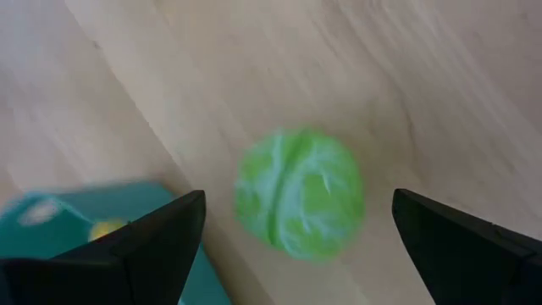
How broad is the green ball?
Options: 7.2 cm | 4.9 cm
4.9 cm
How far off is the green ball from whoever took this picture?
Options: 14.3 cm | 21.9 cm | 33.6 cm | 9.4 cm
9.4 cm
